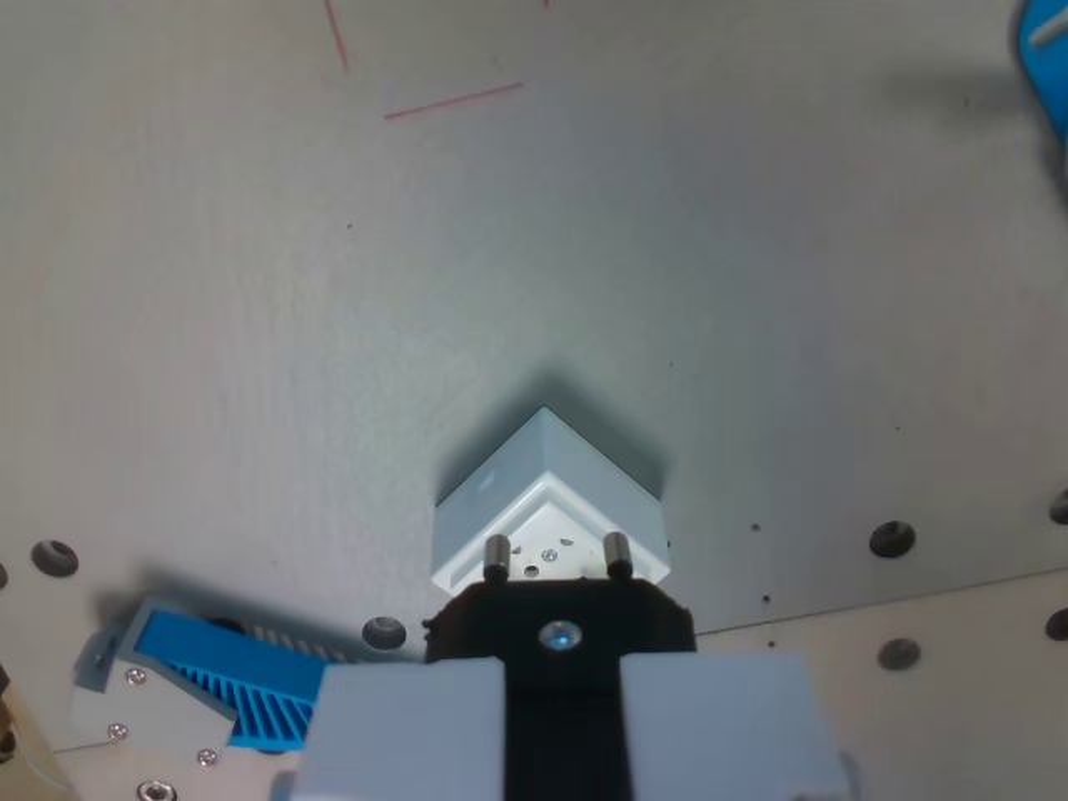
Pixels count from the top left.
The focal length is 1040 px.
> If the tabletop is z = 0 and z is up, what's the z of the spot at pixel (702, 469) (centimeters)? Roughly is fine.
It's 0 centimeters up.
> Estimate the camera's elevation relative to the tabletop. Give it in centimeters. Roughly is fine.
It's 33 centimeters up.
